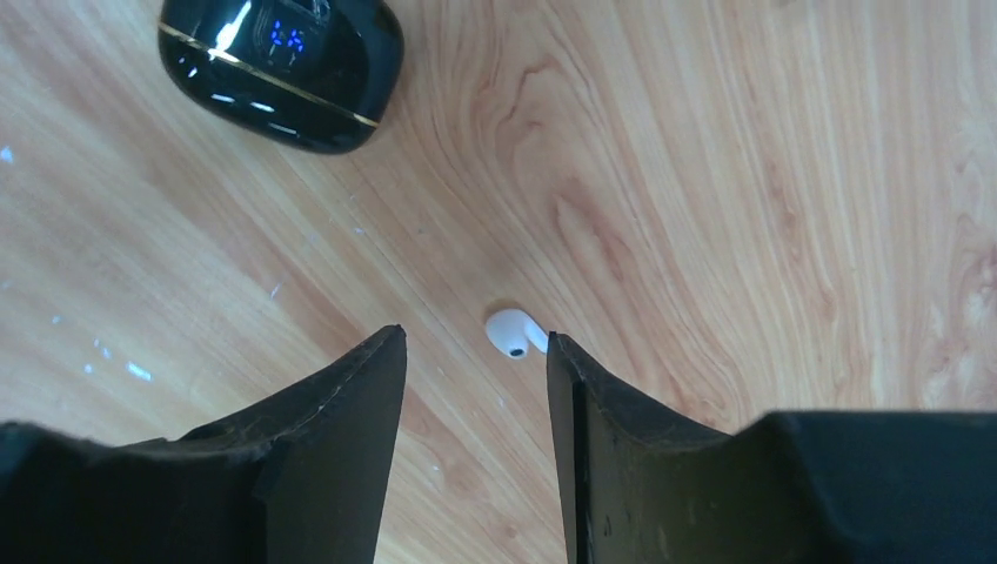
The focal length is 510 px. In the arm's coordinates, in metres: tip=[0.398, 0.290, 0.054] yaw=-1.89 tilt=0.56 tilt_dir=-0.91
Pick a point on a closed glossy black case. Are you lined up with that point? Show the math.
Closed glossy black case: at (280, 71)
Spot straight below the gripper: (444, 290)
Gap right in the picture ≈ -0.042 m
Gap up in the picture ≈ 0.075 m
Picture right, in the arm's axes = (cos(yaw), sin(yaw)) = (cos(-1.89), sin(-1.89)) = (-0.314, -0.949)
Picture up, in the arm's axes = (-sin(yaw), cos(yaw)) = (0.949, -0.314)
Move = gap right × picture right + gap up × picture up = -0.042 × (-0.314, -0.949) + 0.075 × (0.949, -0.314) = (0.084, 0.016) m
Goal = tip + move = (0.398, 0.290) + (0.084, 0.016) = (0.482, 0.306) m
Length of the move = √(0.084² + 0.016²) = 0.086 m
Lined up (within 0.02 m)? 0.086 ≥ 0.02, so no
